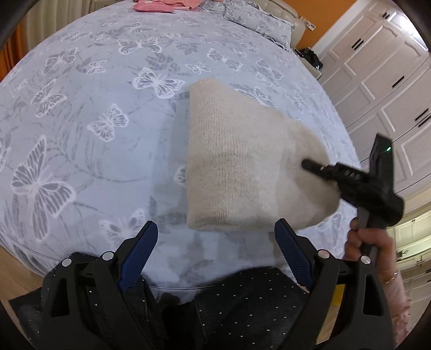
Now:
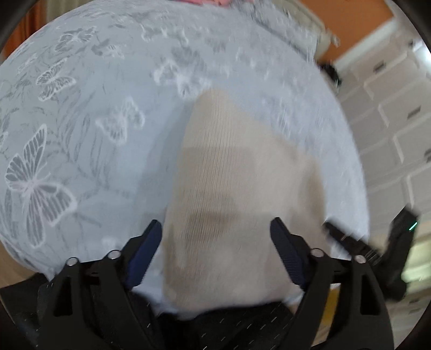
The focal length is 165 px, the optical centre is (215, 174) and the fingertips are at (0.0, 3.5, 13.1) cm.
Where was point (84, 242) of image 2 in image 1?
[84, 227]
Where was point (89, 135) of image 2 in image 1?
[83, 138]
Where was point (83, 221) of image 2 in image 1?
[82, 208]
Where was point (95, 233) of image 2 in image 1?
[92, 216]
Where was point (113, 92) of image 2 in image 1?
[99, 101]
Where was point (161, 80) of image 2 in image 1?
[139, 86]
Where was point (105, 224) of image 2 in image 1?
[102, 208]
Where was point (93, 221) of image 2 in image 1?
[90, 206]
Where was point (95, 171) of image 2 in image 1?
[90, 166]
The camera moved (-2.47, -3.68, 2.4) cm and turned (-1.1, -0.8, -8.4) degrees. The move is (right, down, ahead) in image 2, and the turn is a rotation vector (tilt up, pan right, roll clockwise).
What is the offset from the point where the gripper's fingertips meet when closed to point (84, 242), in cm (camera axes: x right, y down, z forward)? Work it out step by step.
Same point in image 1: (84, 227)
Lens distortion: too large to triangulate
Estimated depth ≈ 12.7 cm
Right of the camera ≈ -14.3 cm
Down from the camera ≈ 7.5 cm
Offset = (right, down, depth) - fingertips = (-14.3, 7.5, 12.7) - (0.0, 3.5, 13.1) = (-14.3, 4.0, -0.4) cm
Is that point where the fingertips would close? no
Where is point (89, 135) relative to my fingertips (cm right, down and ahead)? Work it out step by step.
Same point in image 1: (83, 138)
Lens distortion: too large to triangulate
Estimated depth ≈ 16.8 cm
Right of the camera ≈ -16.7 cm
Down from the camera ≈ -5.3 cm
Offset = (right, down, depth) - fingertips = (-16.7, -5.3, 16.8) - (0.0, 3.5, 13.1) = (-16.7, -8.8, 3.7) cm
Is that point where the fingertips would close? no
